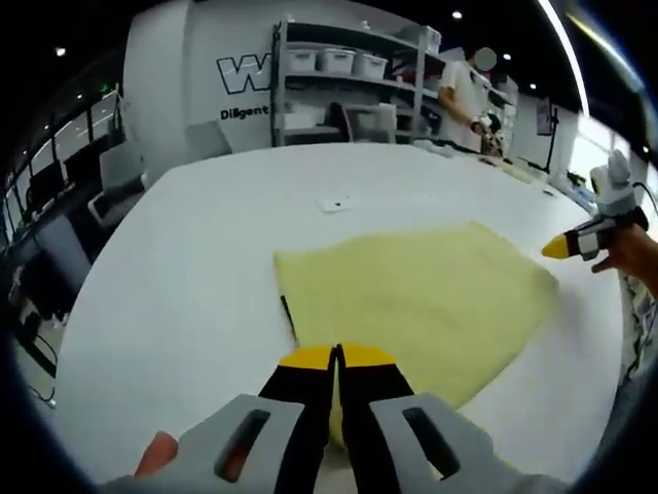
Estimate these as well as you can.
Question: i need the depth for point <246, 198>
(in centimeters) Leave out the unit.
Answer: 38.8

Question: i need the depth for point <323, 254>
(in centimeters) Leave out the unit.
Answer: 25.2

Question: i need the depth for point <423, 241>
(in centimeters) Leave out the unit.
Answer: 28.0

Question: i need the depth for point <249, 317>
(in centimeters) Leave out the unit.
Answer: 18.2

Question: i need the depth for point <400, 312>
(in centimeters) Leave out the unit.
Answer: 18.5

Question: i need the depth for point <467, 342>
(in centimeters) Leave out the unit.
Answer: 15.8

